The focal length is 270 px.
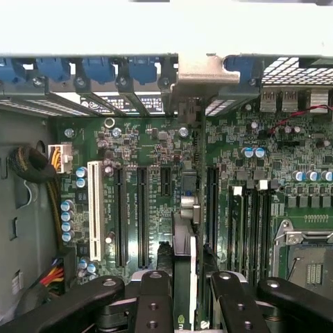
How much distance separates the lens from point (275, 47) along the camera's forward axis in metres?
0.09

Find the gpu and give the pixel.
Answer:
(185, 239)

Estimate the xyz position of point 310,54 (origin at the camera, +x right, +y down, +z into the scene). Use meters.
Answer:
(0.047, -0.037, 0.088)

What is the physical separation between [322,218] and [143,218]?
0.532ft

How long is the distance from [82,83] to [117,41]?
4.9 centimetres

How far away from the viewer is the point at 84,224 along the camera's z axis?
0.25m

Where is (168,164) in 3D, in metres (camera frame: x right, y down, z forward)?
(0.002, -0.002, 0.242)

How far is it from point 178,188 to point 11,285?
14.3cm

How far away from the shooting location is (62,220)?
0.796ft

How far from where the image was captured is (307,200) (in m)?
0.24

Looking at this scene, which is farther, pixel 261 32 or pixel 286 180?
pixel 286 180

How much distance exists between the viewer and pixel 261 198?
23.9 cm

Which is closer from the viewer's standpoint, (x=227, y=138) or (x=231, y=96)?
(x=231, y=96)

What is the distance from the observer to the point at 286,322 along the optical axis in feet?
0.30

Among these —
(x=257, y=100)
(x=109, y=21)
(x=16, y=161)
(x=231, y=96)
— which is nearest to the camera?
(x=109, y=21)

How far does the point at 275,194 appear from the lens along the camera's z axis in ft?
0.75

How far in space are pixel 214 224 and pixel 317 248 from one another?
97 mm

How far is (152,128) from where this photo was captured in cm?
24.0
